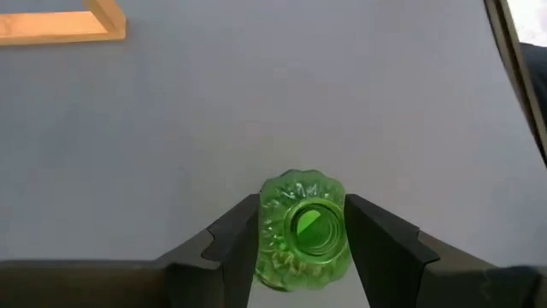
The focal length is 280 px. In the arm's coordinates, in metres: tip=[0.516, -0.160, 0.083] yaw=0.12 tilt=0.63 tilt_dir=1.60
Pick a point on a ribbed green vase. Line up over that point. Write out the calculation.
Ribbed green vase: at (301, 230)
Spot straight below the gripper: (300, 205)
Offset right in the image ≈ 0.001 m
Offset up in the image ≈ -0.009 m
Image right, in the arm's axes = (cos(yaw), sin(yaw)) = (cos(0.12), sin(0.12)) = (0.993, 0.120)
Image up, in the arm's axes = (-sin(yaw), cos(yaw)) = (-0.120, 0.993)
Move = offset right * image right + offset up * image up = 0.001 * (0.993, 0.120) + (-0.009) * (-0.120, 0.993) = (0.002, -0.009) m
Goal = tip + move = (0.516, -0.160) + (0.002, -0.009) = (0.518, -0.169) m
Length of the move = sqrt(0.002^2 + (-0.009)^2) = 0.009 m
Lined up before moving (within 0.02 m)? 0.009 < 0.02, so yes
